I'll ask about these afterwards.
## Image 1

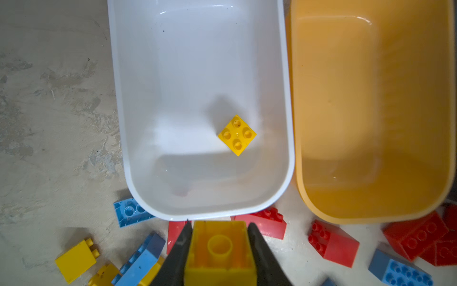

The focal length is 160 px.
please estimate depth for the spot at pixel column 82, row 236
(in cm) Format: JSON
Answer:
{"value_cm": 21.6}
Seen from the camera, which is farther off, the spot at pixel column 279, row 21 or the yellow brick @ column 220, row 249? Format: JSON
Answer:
{"value": "spot at pixel column 279, row 21"}
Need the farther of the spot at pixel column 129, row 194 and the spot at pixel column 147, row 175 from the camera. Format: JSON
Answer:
{"value": "spot at pixel column 129, row 194"}
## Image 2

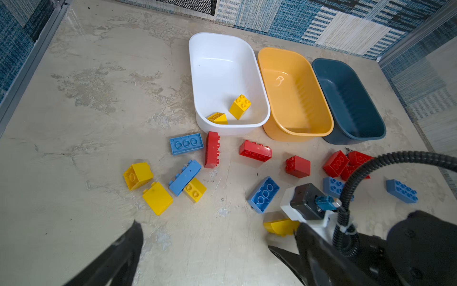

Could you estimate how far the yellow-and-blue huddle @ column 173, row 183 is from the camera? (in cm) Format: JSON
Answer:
{"value_cm": 27.1}
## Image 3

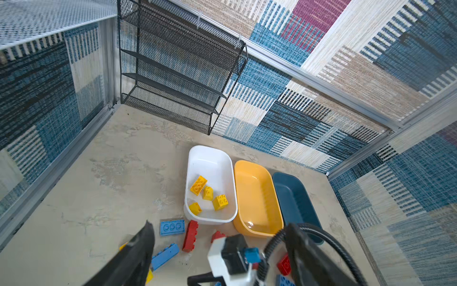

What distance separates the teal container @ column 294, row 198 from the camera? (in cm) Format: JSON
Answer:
{"value_cm": 68.3}
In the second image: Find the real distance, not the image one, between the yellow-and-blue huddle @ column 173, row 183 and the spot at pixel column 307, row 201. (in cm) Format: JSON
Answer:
{"value_cm": 20.3}
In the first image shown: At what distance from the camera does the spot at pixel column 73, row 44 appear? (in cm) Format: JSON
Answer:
{"value_cm": 20.9}
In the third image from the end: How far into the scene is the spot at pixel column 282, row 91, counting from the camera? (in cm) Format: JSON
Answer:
{"value_cm": 16.1}
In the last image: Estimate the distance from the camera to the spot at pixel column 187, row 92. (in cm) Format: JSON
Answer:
{"value_cm": 66.2}
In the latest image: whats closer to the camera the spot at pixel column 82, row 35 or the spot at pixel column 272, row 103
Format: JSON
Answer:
{"value": "spot at pixel column 82, row 35"}
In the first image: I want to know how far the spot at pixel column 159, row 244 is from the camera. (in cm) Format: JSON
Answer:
{"value_cm": 20.5}
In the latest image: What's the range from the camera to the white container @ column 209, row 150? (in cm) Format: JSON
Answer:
{"value_cm": 60.8}
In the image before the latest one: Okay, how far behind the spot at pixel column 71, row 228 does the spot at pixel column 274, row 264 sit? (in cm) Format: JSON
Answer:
{"value_cm": 4.5}
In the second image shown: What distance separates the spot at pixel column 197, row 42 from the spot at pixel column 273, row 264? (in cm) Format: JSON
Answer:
{"value_cm": 47.0}
